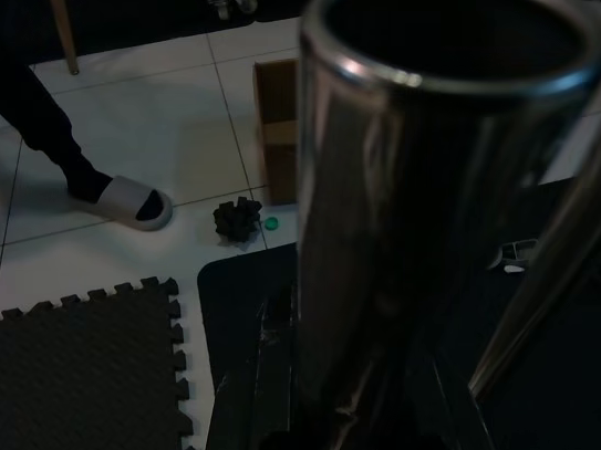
- Work out how far the spot at pixel (4,389) is from the camera's viewpoint.
- approximately 76.7 centimetres
- Could you figure out which of the spot at pixel (337,227) and the spot at pixel (255,228) is farther away?
- the spot at pixel (255,228)
- Please estimate how far the spot at pixel (134,222) lies from the spot at pixel (255,228).
- approximately 26.5 centimetres
